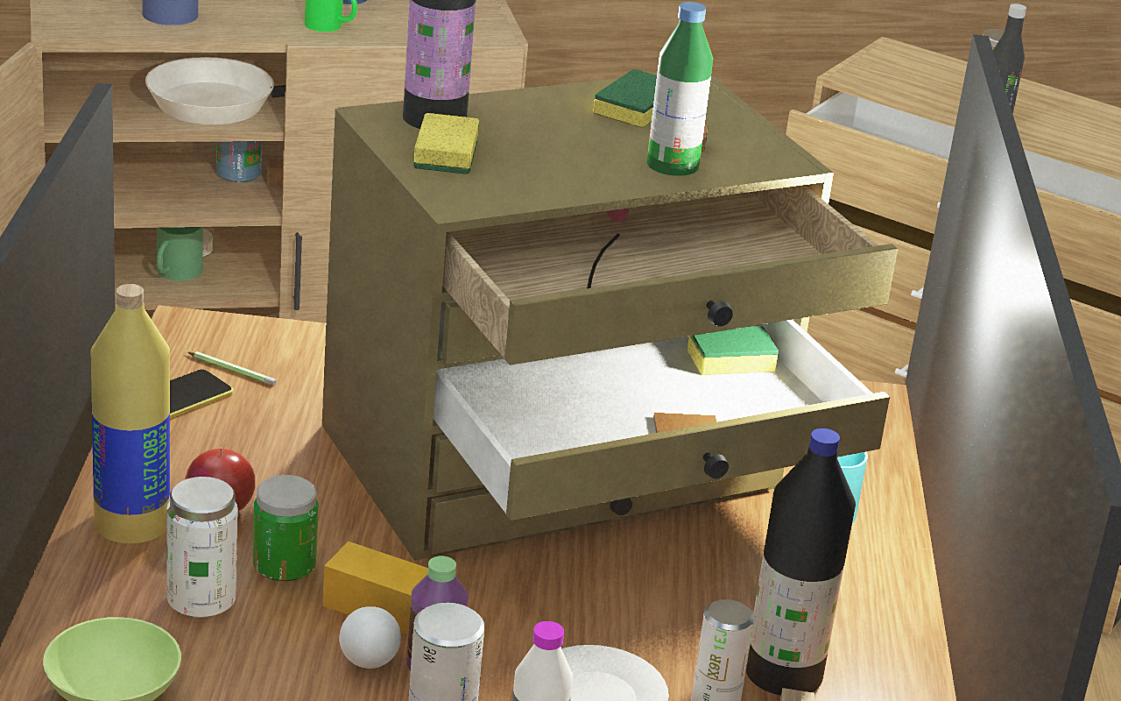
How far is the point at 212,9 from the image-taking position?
4.087 meters

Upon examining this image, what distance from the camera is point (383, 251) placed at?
2511 millimetres

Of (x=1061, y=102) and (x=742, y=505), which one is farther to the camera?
(x=1061, y=102)

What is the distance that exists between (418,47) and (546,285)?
12.78 inches

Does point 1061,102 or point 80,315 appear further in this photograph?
point 1061,102

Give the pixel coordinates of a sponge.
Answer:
[446,143]

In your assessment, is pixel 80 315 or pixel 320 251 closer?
pixel 80 315

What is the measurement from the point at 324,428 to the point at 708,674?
2.316 ft

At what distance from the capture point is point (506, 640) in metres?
2.448

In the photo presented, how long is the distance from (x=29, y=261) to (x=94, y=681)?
529 millimetres

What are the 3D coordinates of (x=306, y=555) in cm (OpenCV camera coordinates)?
(-29.0, 23.3, 249.6)

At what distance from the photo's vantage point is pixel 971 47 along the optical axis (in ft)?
9.146

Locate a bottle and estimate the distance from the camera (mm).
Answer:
[544, 668], 2160 mm

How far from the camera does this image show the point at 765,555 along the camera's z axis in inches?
92.78

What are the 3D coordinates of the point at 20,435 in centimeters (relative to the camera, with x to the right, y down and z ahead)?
(-64.3, 10.1, 260.3)

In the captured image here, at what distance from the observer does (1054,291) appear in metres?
2.179

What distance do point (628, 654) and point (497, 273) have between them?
0.447m

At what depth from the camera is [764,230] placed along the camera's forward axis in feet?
8.525

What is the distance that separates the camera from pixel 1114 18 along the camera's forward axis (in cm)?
568.6
